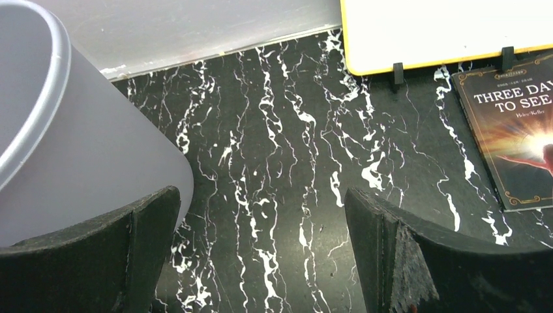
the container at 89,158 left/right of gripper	left
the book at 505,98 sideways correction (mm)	right 332
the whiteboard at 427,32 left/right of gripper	right
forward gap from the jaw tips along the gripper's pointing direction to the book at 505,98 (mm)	227
